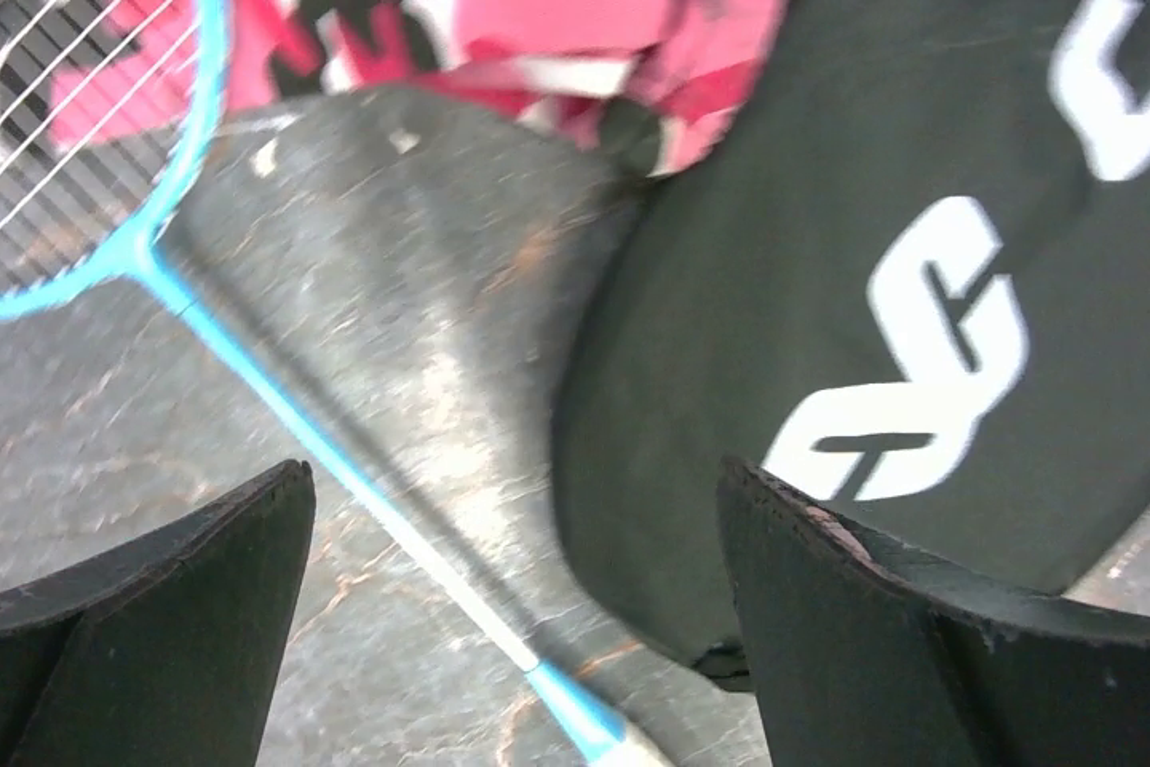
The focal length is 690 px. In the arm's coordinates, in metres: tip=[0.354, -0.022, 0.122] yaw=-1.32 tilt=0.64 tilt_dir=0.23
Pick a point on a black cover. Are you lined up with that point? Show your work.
Black cover: at (941, 187)
Spot straight below the gripper: (512, 365)
Error right in the image ≈ 0.136 m
Error up in the image ≈ 0.061 m
Image right, in the arm's axes = (cos(yaw), sin(yaw)) = (cos(-1.32), sin(-1.32)) = (0.248, -0.969)
Image up, in the arm's axes = (-sin(yaw), cos(yaw)) = (0.969, 0.248)
Move = error right × image right + error up × image up = 0.136 × (0.248, -0.969) + 0.061 × (0.969, 0.248) = (0.093, -0.117) m
Target = tip + move = (0.354, -0.022) + (0.093, -0.117) = (0.447, -0.139) m
Length of the move = √(0.093² + (-0.117)²) = 0.149 m
Lined up (within 0.02 m)? 0.149 ≥ 0.02, so no
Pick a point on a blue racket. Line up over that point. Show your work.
Blue racket: at (0, 211)
Spot straight below the gripper: (512, 365)
Error right in the image ≈ -0.175 m
Error up in the image ≈ 0.057 m
Image right, in the arm's axes = (cos(yaw), sin(yaw)) = (cos(-1.32), sin(-1.32)) = (0.248, -0.969)
Image up, in the arm's axes = (-sin(yaw), cos(yaw)) = (0.969, 0.248)
Move = error right × image right + error up × image up = -0.175 × (0.248, -0.969) + 0.057 × (0.969, 0.248) = (0.012, 0.184) m
Target = tip + move = (0.354, -0.022) + (0.012, 0.184) = (0.366, 0.162) m
Length of the move = √(0.012² + 0.184²) = 0.184 m
Lined up already (within 0.02 m)? 0.184 ≥ 0.02, so no
